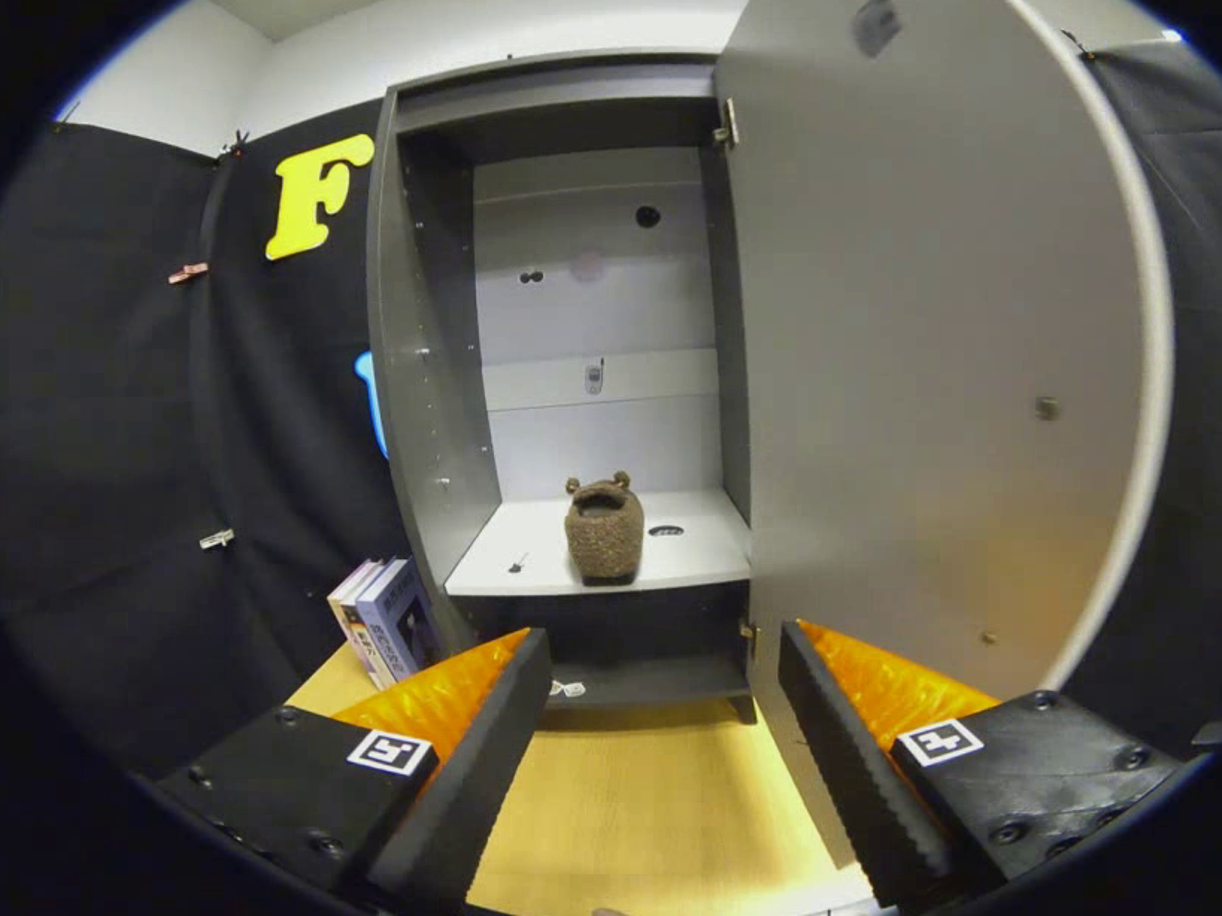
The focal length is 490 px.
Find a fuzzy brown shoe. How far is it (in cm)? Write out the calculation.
Pixel: (605, 530)
Endpoints: (566, 536), (644, 524)
Size in the image = sqrt((644 - 566)^2 + (536 - 524)^2) = 79 px
Physical size: about 7.9 cm
Distance = focal length * physical size / size in the image = 490 * 7.9 / 79 = 49.0 cm
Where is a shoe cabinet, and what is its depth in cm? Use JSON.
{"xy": [581, 363], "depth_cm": 69.0}
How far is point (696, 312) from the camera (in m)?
0.691
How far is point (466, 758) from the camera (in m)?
0.070
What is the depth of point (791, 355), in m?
0.340
